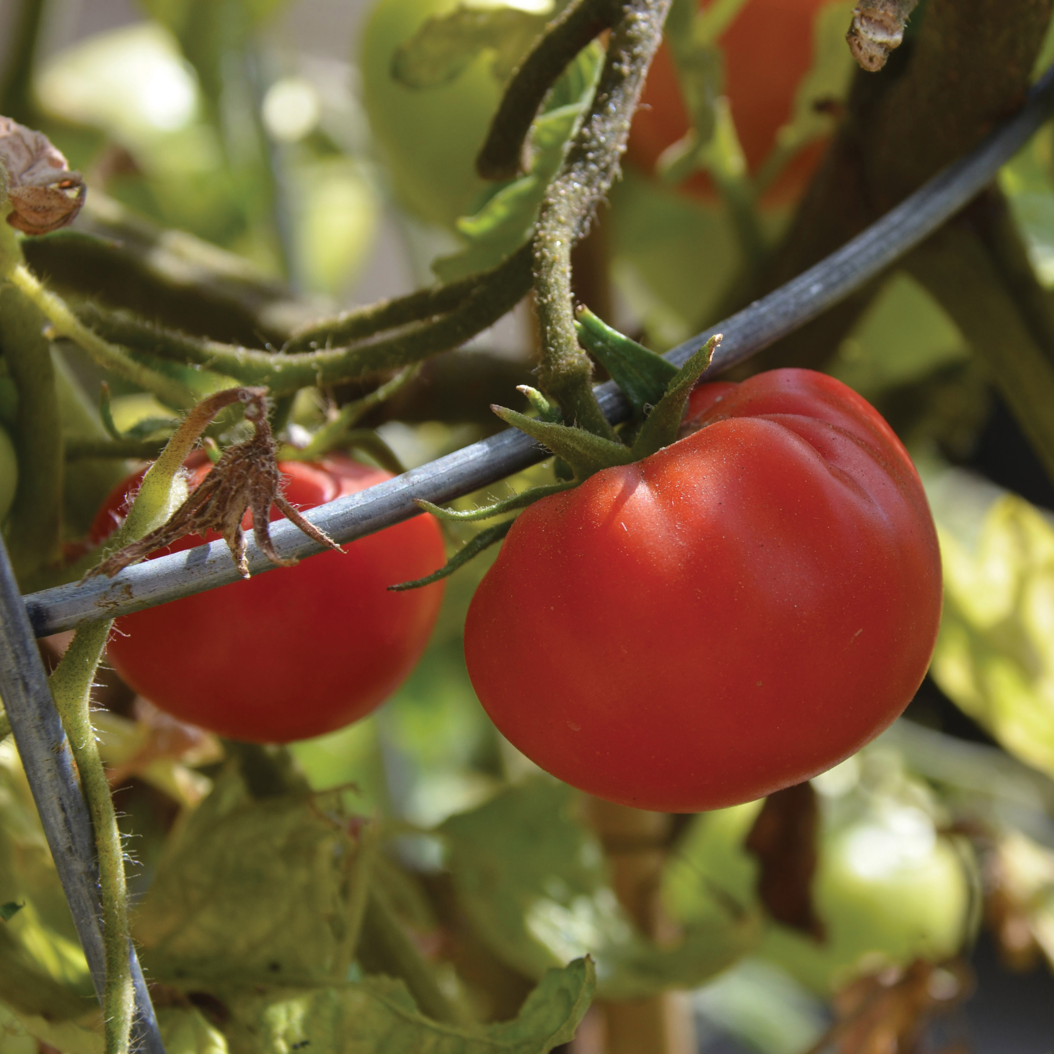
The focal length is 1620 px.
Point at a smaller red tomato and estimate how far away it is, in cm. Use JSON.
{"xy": [284, 625], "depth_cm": 25.3}
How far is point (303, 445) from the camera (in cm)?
27.5
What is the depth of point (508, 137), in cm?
25.3
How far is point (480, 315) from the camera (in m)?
0.24
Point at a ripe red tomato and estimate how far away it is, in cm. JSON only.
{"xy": [714, 602], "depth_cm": 21.4}
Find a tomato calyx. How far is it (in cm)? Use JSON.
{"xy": [585, 446], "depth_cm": 22.1}
